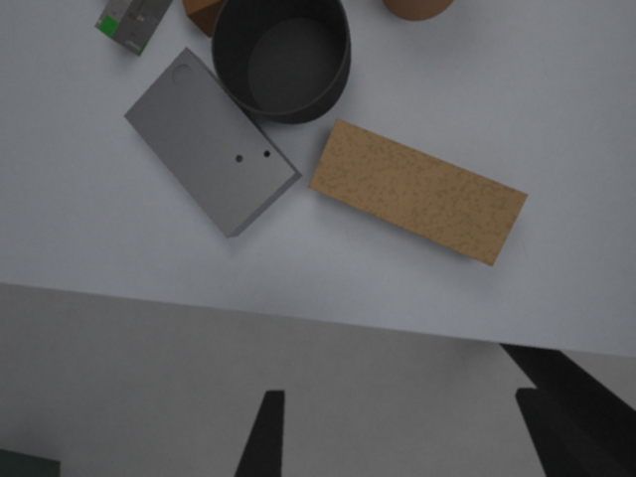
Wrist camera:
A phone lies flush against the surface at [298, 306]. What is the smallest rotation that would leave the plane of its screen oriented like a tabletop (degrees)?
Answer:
0
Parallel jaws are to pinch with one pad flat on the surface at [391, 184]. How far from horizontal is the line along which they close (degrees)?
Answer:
90
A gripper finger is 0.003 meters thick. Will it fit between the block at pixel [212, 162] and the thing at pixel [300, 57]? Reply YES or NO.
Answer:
YES
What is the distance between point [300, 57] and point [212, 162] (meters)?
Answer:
0.126
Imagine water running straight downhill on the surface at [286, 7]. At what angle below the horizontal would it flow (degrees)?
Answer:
80
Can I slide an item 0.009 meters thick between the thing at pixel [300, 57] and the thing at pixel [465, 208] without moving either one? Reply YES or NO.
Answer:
YES
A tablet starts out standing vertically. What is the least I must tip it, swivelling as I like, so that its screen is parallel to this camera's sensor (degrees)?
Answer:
79
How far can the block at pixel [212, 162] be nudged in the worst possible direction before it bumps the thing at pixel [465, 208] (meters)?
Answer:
0.018
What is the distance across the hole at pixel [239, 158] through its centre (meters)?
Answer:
0.007
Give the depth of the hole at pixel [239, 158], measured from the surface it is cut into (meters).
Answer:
0.010
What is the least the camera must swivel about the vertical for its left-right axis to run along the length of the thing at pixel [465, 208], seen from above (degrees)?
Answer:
23
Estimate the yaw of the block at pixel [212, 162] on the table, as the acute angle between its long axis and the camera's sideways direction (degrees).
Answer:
48
